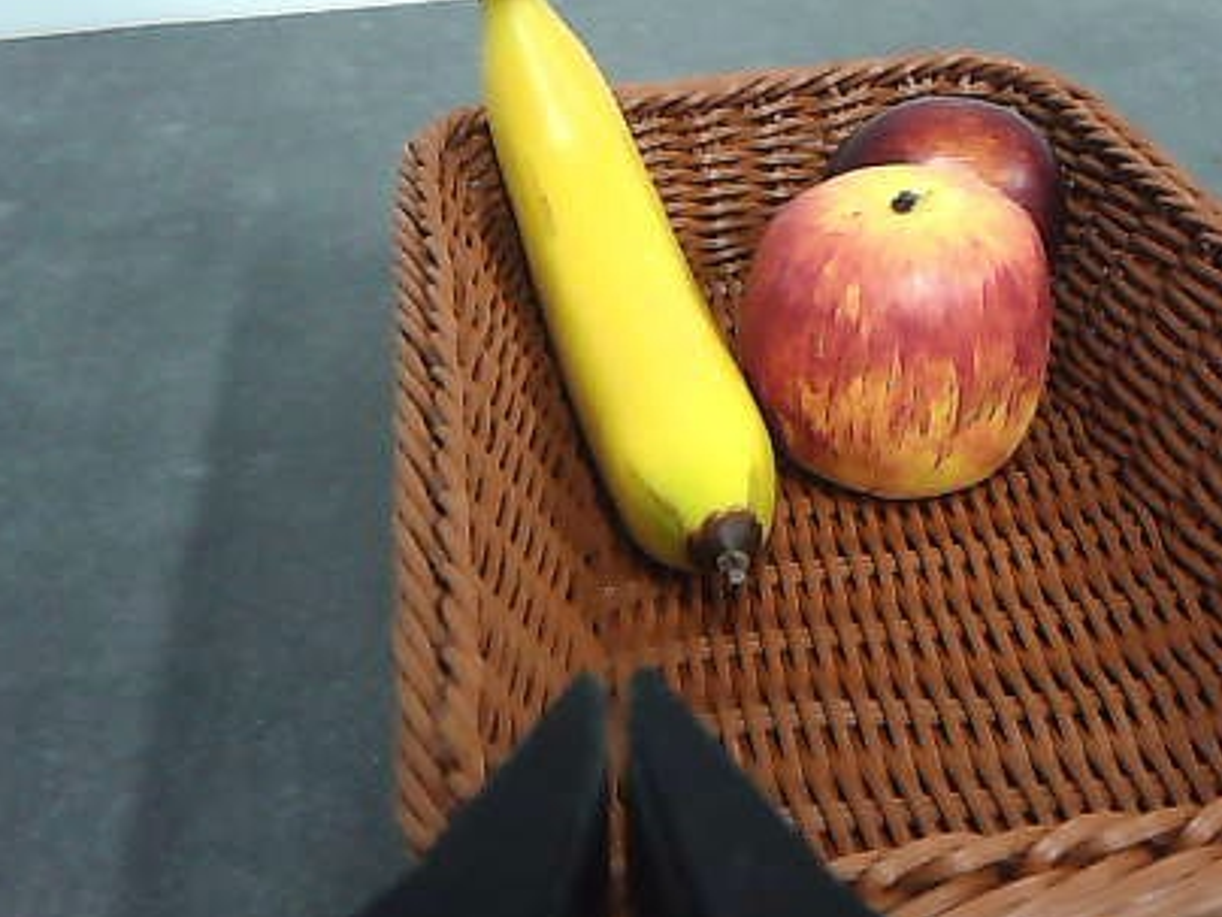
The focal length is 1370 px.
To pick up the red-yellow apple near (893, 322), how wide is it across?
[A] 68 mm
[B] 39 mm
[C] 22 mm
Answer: A
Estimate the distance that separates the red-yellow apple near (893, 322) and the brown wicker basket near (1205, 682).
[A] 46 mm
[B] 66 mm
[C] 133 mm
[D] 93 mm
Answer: D
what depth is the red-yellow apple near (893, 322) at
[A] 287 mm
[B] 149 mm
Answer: A
